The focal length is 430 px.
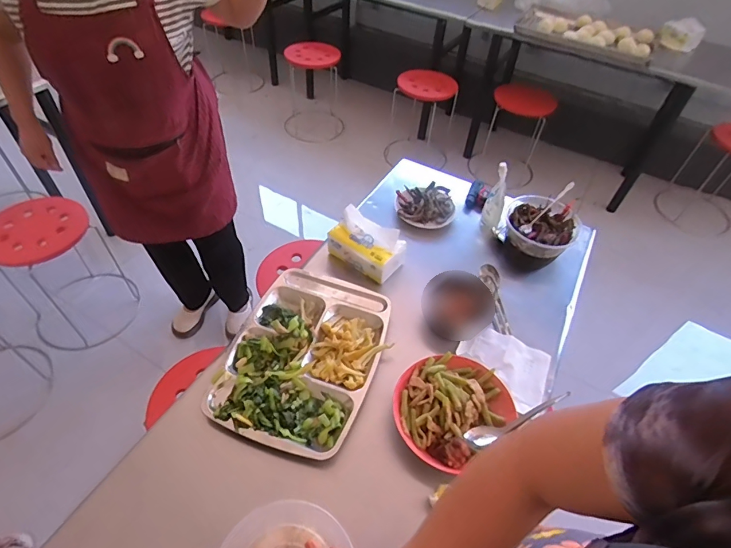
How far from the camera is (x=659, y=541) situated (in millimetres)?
221

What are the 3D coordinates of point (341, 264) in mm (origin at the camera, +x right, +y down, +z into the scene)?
(-53, -20, 930)

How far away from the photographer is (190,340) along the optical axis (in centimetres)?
160.3

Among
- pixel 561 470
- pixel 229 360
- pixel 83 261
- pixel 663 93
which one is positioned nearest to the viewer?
pixel 561 470

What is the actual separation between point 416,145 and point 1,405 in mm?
2233

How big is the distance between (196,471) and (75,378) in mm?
1127

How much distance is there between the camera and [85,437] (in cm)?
145.7

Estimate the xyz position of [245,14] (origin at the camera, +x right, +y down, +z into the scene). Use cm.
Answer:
(-25.9, -56.2, 92.0)

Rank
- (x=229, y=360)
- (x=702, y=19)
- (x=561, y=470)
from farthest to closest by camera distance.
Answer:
(x=702, y=19)
(x=229, y=360)
(x=561, y=470)

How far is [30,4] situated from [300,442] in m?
0.91

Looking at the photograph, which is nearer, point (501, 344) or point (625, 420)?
point (625, 420)

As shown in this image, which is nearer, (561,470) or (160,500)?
(561,470)

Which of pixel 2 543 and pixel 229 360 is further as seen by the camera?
pixel 2 543

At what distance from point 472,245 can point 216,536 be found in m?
0.78

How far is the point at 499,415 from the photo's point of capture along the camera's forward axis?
27.48 inches

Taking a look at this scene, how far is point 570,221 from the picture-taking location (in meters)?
0.95

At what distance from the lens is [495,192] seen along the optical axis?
0.99 m

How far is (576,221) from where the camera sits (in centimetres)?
94.9

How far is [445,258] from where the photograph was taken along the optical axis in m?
1.01

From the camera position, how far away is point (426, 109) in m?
2.39

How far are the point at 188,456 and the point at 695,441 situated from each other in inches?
25.22

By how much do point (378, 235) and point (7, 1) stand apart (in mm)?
804

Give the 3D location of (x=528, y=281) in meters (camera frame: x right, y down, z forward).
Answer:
(0.380, 0.018, 0.997)
